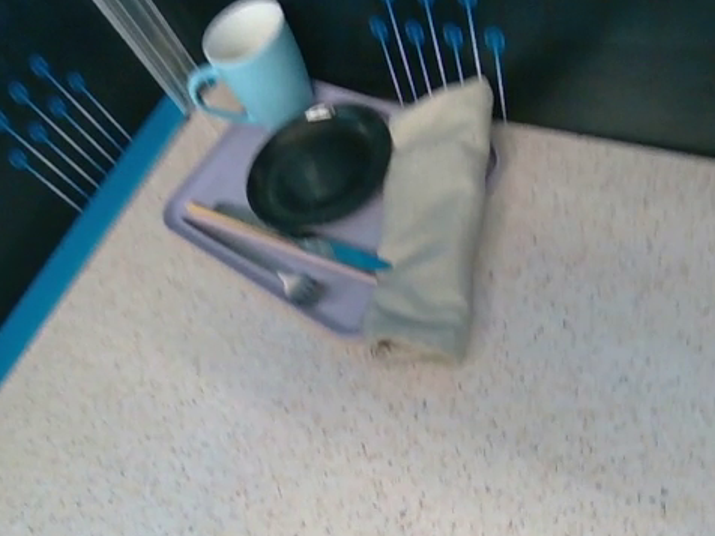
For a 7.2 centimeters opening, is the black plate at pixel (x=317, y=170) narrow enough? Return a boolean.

false

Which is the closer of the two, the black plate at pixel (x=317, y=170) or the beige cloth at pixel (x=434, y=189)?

It's the beige cloth.

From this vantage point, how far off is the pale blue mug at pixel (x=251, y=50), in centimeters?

Maybe 57 centimeters.

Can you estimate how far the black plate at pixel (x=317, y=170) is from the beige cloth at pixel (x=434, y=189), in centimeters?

It's about 14 centimeters.

